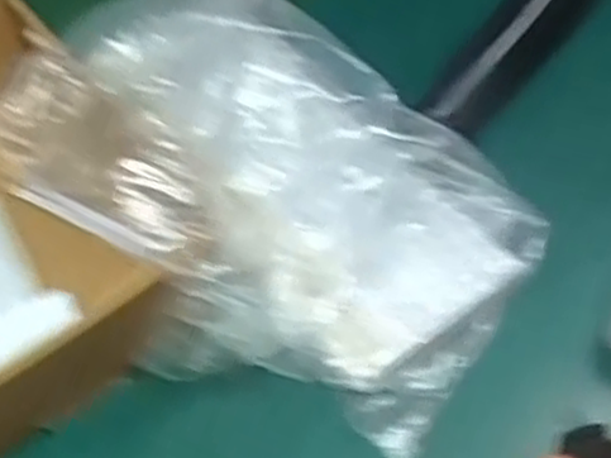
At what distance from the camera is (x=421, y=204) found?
0.47 metres

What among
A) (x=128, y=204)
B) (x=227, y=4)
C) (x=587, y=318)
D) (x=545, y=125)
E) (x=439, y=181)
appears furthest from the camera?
(x=587, y=318)

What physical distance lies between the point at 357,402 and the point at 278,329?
0.05m

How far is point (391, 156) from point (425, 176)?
0.02 meters

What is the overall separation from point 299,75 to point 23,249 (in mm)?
164

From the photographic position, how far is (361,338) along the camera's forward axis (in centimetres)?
45.3

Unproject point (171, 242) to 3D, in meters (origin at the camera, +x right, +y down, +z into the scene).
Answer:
(-0.059, 0.006, 0.429)

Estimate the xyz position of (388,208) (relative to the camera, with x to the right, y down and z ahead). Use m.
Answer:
(0.041, -0.010, 0.477)

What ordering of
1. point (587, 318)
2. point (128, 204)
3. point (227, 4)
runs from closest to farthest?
point (128, 204), point (227, 4), point (587, 318)

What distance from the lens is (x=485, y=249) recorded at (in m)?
0.49

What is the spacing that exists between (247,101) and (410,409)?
0.557 feet

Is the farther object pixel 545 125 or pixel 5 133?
pixel 545 125

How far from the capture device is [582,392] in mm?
787

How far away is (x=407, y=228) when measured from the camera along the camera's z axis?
0.48m

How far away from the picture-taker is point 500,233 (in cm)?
48.2

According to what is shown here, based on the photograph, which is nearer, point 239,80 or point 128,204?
point 128,204

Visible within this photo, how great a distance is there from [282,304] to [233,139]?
0.312 feet

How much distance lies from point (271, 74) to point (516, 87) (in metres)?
0.21

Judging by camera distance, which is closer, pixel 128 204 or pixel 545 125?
pixel 128 204

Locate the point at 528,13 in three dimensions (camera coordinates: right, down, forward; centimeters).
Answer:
(12.4, -12.0, 54.3)

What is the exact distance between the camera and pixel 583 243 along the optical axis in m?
0.72

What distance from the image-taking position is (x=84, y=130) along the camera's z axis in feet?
1.46

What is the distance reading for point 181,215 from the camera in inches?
17.02
